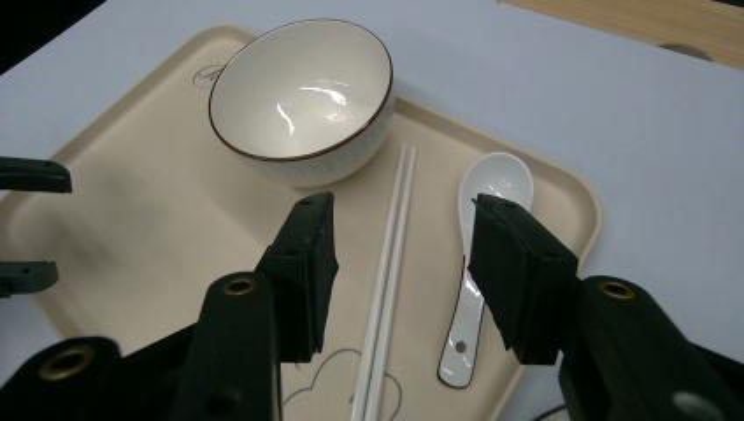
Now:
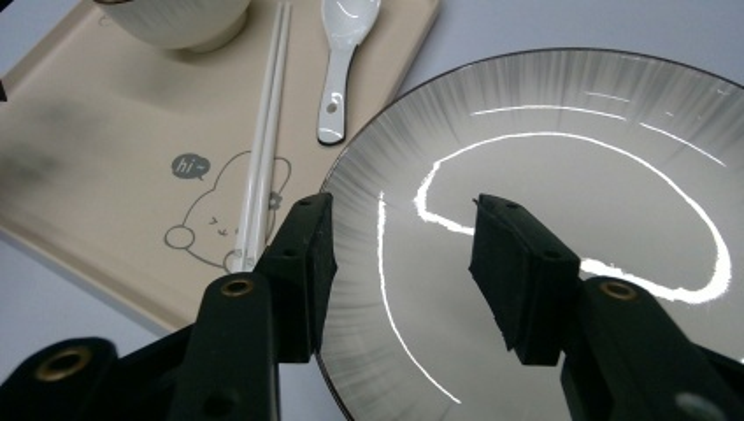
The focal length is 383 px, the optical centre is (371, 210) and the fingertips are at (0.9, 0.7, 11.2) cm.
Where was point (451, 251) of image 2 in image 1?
out of view
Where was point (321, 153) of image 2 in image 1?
[439, 391]
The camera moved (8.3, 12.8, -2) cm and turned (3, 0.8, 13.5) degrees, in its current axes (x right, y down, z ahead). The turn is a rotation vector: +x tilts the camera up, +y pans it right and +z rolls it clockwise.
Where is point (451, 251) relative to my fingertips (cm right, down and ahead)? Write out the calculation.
In image 1: out of view, so can't triangulate
Estimated depth ≈ 17.0 cm
Right of the camera = (x - centre x) * depth / focal length = (451 - 371) * 17.0 / 383 = 3.6 cm
Down from the camera = (y - centre y) * depth / focal length = (251 - 210) * 17.0 / 383 = 1.8 cm
Offset = (right, down, depth) - fingertips = (3.6, 1.8, 17.0) - (0.9, 0.7, 11.2) = (2.7, 1.1, 5.8) cm
If I closed now, would that point be between the fingertips? no
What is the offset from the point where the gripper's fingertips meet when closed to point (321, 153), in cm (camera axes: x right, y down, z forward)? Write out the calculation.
In image 1: (439, 391)
Lens distortion: small
With the camera's turn undone = (439, 391) rotated by (-3, -0.8, -13.5) degrees = (479, 394)
Parallax in y = 394 - 153 = 241 px
Pixels from centre = 394 - 210 = 184 px
Depth = (focal length * move down - pixels from centre * move ahead) / parallax = (383 * 12.8 - 184 * (-2)) / 241 = (4902.4 - (-368)) / 241 = 5270.4 / 241 = 21.9 cm
Right of the camera = (x - centre x) * depth / focal length = (321 - 371) * 21.9 / 383 = -2.9 cm
Down from the camera = (y - centre y) * depth / focal length = (153 - 210) * 21.9 / 383 = -3.3 cm
Offset = (right, down, depth) - fingertips = (-2.9, -3.3, 21.9) - (0.9, 0.7, 11.2) = (-3.8, -4.0, 10.7) cm
If I closed now, would that point be between the fingertips? no
